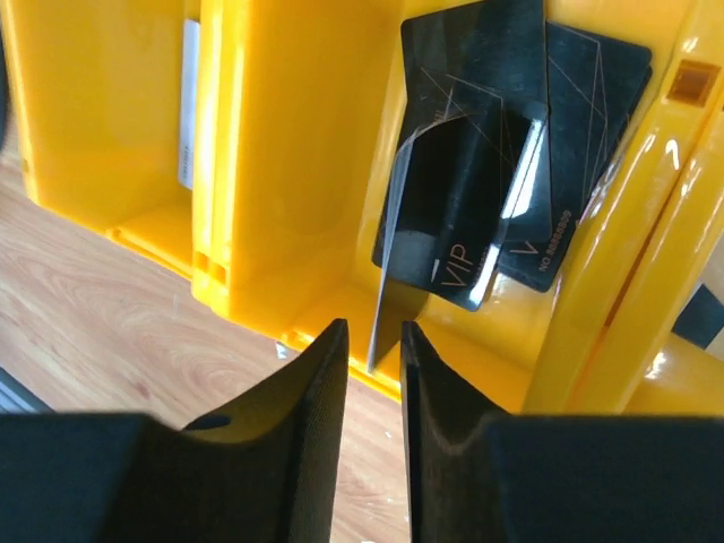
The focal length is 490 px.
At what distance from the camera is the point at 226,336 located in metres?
0.313

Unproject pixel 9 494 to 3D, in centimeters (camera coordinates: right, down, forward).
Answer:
(-2.2, 1.4, 3.2)

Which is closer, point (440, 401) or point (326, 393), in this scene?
point (440, 401)

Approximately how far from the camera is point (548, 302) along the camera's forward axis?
18.5cm

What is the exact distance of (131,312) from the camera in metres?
0.368

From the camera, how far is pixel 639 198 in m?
0.091

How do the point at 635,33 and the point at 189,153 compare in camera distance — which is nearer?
the point at 635,33

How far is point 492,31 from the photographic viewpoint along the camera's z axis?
16.6 centimetres

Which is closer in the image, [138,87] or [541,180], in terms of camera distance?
[541,180]

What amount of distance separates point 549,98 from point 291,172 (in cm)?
9.2

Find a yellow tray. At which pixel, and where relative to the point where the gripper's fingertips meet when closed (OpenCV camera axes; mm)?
(282,136), offset (-30, -62, 9)

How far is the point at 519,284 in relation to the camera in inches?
7.45

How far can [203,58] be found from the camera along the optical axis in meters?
0.145

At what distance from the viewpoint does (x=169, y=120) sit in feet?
0.857

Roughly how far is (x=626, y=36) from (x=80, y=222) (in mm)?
248

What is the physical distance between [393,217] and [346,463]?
16.3 cm

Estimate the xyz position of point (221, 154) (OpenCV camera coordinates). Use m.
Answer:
(-0.043, -0.036, 0.152)

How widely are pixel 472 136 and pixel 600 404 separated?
0.109 metres
